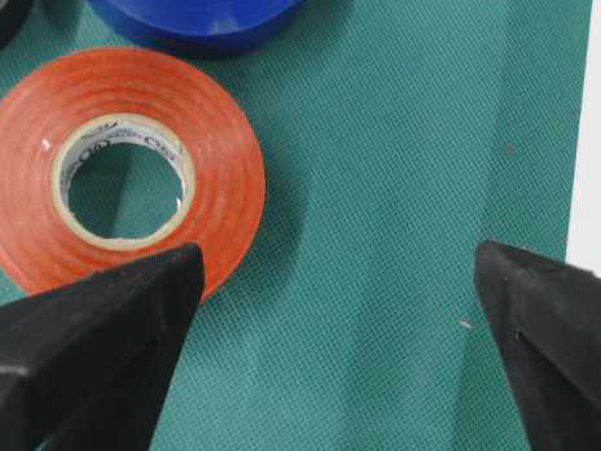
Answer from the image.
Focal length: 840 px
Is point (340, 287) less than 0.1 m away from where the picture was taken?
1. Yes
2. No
2
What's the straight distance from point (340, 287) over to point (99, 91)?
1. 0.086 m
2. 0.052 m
1
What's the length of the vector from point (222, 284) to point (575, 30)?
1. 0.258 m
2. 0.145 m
2
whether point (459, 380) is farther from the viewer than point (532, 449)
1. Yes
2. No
1
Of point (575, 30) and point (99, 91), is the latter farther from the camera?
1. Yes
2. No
2
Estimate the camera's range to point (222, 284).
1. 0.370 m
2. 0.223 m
2
